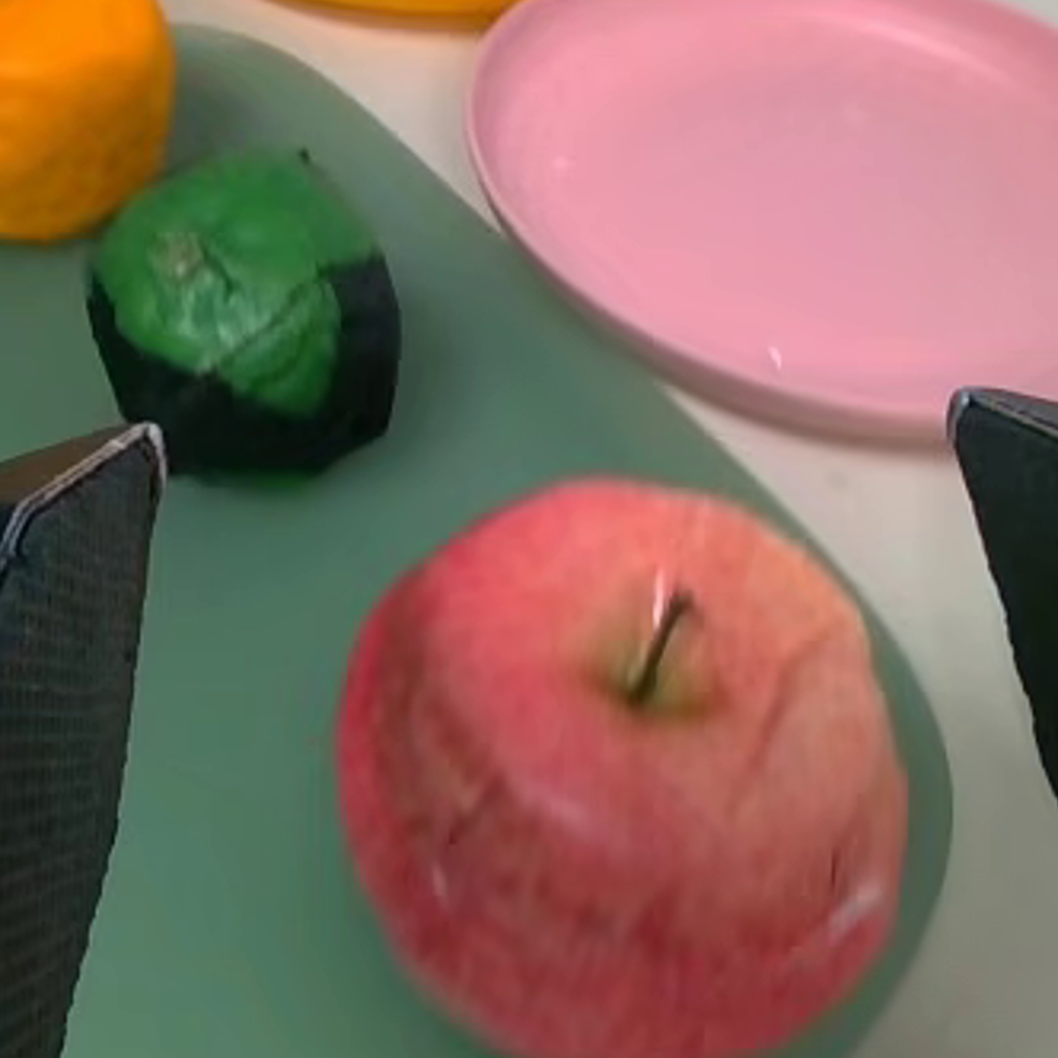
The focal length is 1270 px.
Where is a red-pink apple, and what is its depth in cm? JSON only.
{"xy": [623, 785], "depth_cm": 14.1}
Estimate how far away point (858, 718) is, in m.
0.150
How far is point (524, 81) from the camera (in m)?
0.352
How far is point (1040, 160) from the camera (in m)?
0.343
